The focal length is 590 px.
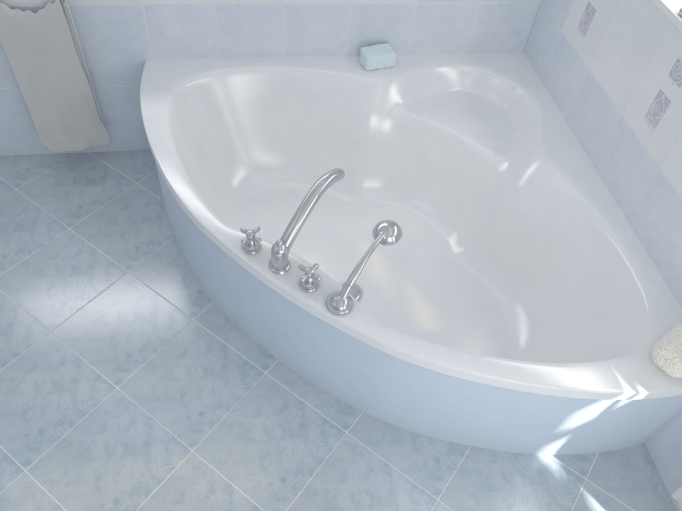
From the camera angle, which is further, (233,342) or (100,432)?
(233,342)

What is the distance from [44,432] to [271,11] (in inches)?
64.1

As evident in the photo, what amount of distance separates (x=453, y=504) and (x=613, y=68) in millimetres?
1458

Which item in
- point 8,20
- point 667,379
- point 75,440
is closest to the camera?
point 667,379

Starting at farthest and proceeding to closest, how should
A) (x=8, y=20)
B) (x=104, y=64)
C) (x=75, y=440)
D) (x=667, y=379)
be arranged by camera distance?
(x=104, y=64) > (x=8, y=20) > (x=75, y=440) > (x=667, y=379)

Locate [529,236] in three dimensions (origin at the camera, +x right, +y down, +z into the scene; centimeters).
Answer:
(67, -7, 210)

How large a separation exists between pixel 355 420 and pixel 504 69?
60.0 inches

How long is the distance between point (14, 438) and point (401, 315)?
1285 millimetres

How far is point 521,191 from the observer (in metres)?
2.09

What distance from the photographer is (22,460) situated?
1.72 m

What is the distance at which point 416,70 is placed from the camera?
7.77ft

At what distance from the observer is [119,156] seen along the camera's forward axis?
2563mm

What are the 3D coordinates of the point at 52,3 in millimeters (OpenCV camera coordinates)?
(-990, -866, 2029)

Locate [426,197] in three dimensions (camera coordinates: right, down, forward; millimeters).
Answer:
(351, -239, 2422)

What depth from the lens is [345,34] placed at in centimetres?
232

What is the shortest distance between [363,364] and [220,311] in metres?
0.65

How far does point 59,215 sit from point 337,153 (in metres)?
1.13

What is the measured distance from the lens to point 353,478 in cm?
176

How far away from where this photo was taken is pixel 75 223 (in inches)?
90.8

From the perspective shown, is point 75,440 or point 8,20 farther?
point 8,20

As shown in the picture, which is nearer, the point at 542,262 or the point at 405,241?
the point at 542,262

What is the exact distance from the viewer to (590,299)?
1.89m

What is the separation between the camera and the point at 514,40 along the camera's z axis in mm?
2453
